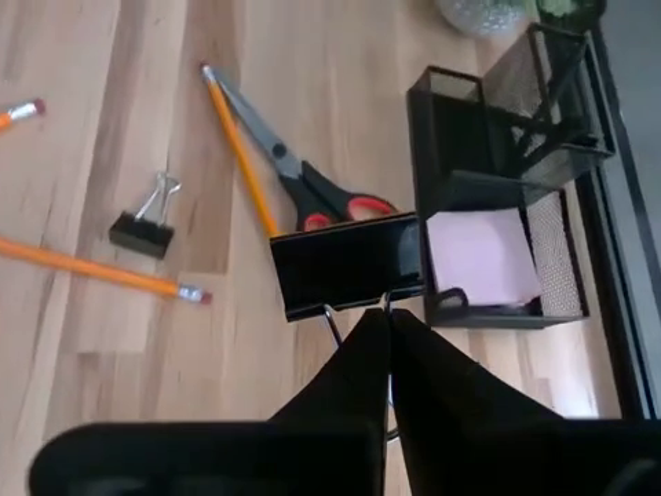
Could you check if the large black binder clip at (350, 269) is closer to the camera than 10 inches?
Yes.
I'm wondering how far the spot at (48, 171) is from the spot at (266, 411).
7.6 inches.
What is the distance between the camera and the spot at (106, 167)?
11.2 inches.
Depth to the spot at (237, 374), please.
10.7 inches.
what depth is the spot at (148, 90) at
12.2 inches.
